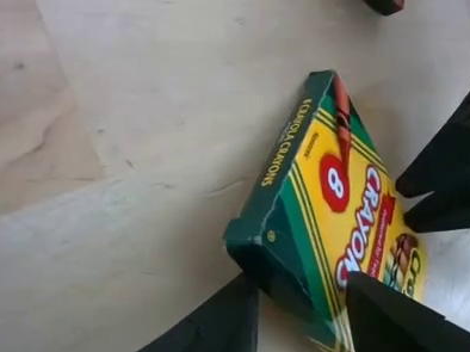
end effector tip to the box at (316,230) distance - 2 cm
